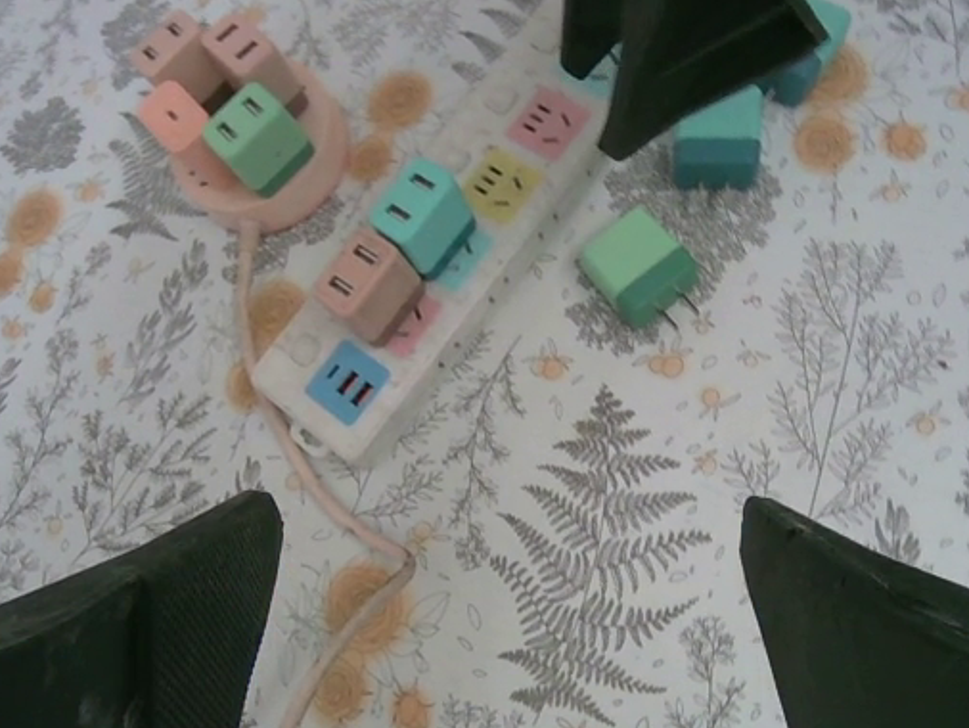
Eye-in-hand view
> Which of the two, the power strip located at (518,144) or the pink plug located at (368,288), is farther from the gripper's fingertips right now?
power strip
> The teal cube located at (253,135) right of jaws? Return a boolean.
false
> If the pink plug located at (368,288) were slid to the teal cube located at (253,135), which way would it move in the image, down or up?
up
